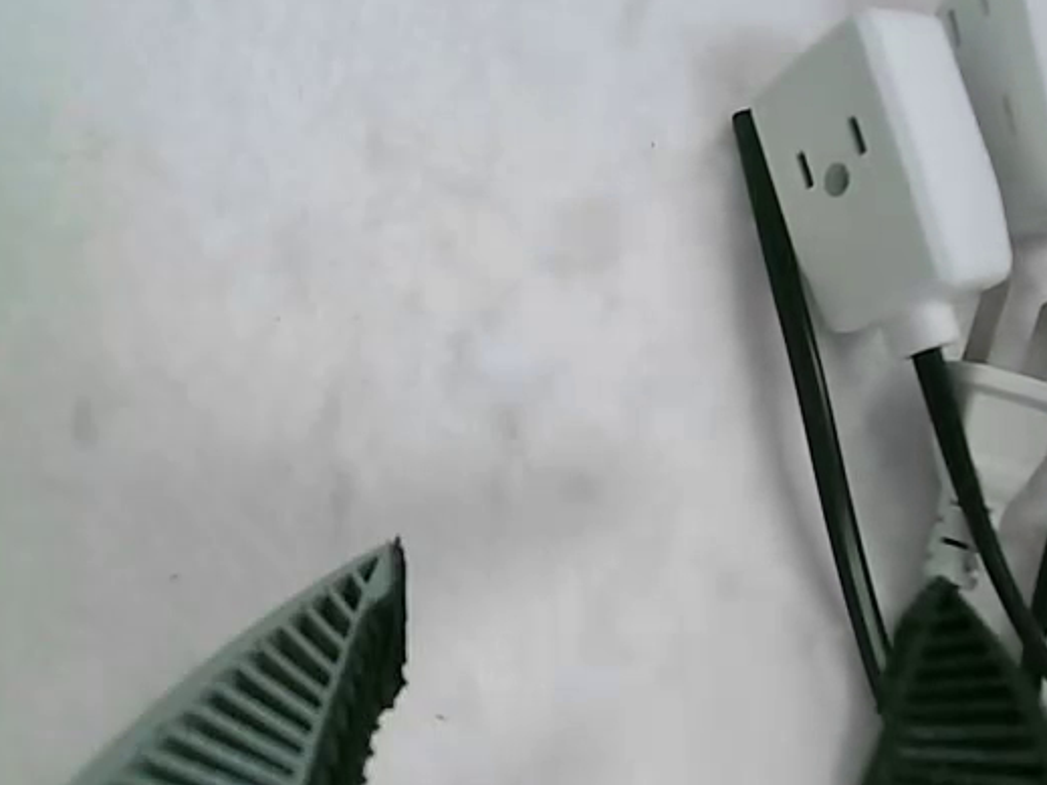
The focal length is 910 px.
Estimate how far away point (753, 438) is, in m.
0.155
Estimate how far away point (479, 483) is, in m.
0.157
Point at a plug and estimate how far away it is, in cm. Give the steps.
Pixel: (868, 130)
Edge pixels: (833, 29), (939, 346)
Apparent size = √((939 − 833)² + (346 − 29)²) = 334 px
Actual size ≈ 5.1 cm
Depth = focal length × actual size ÷ apparent size = 910 × 5.1 ÷ 334 = 13.9 cm
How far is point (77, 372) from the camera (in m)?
0.163
